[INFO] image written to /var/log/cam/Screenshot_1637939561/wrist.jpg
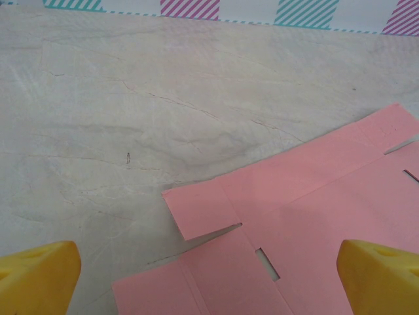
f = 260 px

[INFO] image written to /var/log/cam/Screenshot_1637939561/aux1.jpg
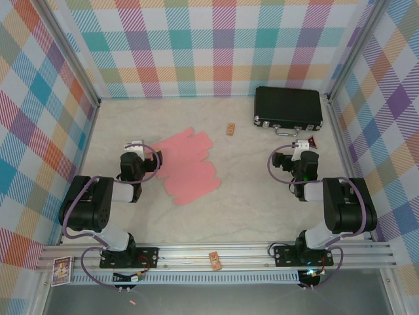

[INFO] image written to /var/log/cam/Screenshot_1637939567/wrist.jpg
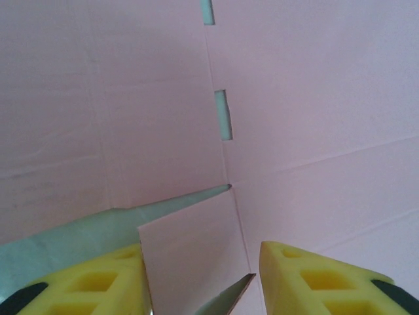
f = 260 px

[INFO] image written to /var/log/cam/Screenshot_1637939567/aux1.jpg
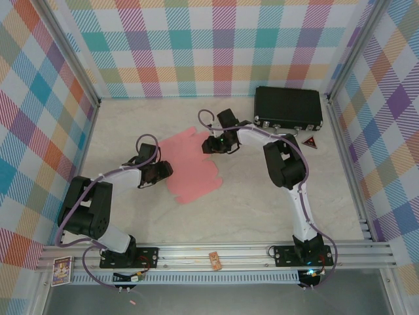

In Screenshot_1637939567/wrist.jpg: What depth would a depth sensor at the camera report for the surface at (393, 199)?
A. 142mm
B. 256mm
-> A
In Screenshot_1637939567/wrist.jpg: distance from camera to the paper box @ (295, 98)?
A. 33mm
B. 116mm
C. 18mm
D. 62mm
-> B
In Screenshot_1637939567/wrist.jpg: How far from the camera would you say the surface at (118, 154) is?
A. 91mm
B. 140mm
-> A
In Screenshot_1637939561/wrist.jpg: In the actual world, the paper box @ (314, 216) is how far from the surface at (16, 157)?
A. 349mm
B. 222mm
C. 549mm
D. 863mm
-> B
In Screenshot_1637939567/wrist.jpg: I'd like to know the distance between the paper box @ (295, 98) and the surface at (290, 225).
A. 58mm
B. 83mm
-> A
